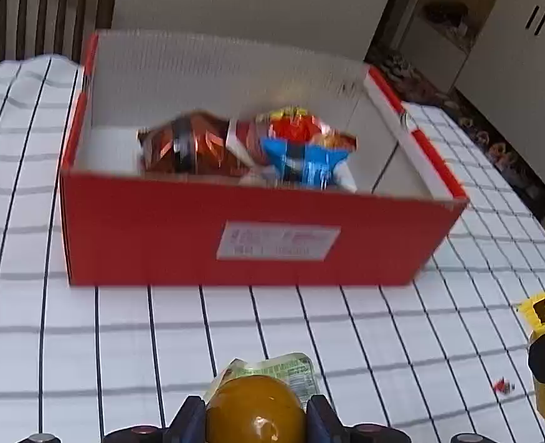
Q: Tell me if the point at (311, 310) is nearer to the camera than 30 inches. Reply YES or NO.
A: YES.
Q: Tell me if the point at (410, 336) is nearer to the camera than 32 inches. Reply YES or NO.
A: YES.
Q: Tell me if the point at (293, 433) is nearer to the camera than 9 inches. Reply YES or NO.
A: YES.
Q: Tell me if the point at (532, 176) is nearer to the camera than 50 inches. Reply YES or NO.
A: NO.
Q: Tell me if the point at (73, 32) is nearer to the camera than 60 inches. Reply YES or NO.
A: YES.
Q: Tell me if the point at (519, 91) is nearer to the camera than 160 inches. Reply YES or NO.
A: YES.
